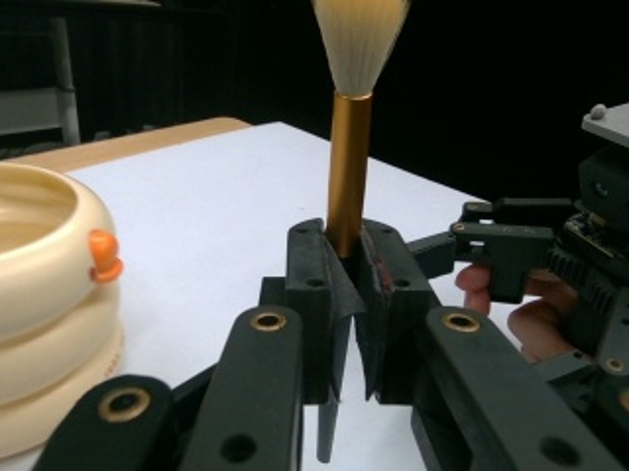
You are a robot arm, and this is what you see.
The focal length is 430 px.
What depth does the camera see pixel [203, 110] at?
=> Close to 142 cm.
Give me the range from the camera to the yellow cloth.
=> I don't see a yellow cloth.
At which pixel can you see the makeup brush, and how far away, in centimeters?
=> [348, 148], 9 cm
